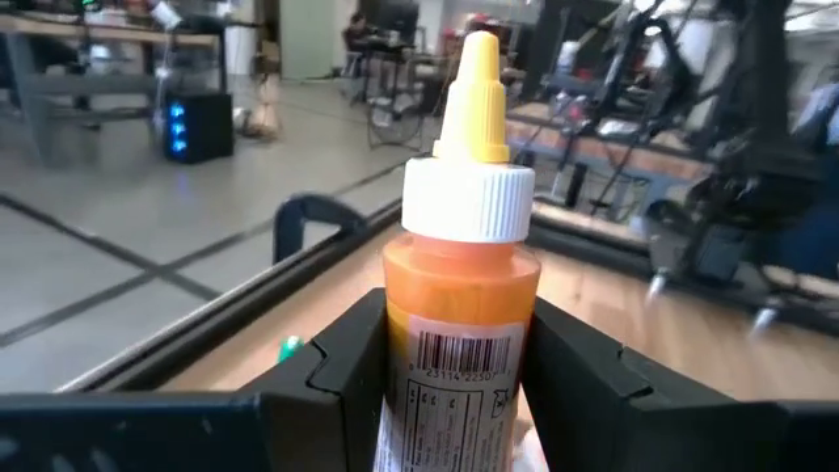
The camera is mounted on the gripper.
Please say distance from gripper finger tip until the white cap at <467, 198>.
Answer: about 4.0cm
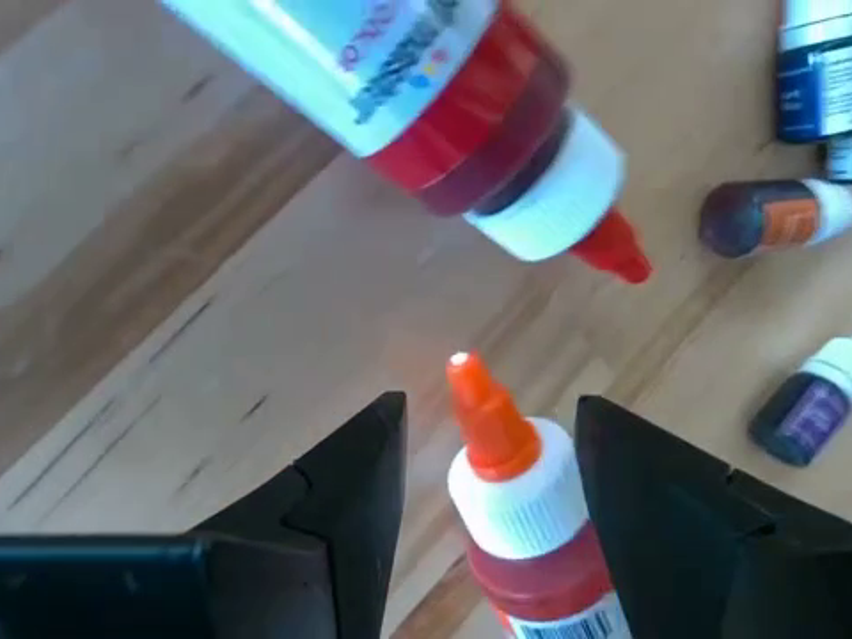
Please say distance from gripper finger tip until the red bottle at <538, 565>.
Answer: about 2.6cm
